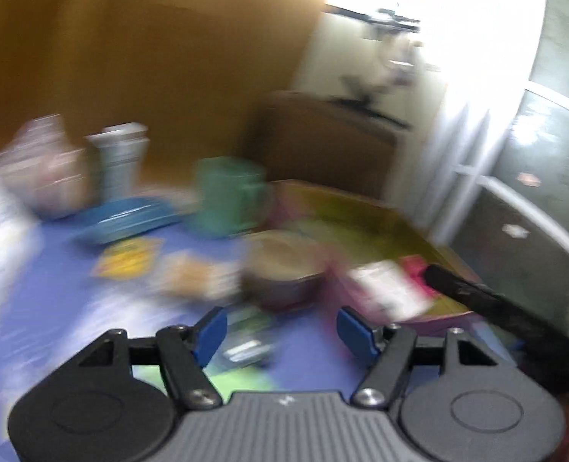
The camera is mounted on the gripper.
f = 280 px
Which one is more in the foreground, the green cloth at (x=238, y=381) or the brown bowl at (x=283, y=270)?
The green cloth.

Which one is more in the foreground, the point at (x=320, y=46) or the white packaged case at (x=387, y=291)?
The white packaged case at (x=387, y=291).

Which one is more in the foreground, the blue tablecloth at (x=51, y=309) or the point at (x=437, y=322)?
The blue tablecloth at (x=51, y=309).

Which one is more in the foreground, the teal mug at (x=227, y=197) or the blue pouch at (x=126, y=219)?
The blue pouch.

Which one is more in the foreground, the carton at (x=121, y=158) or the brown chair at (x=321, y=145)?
The carton.

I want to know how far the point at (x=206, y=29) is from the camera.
12.9 inches.

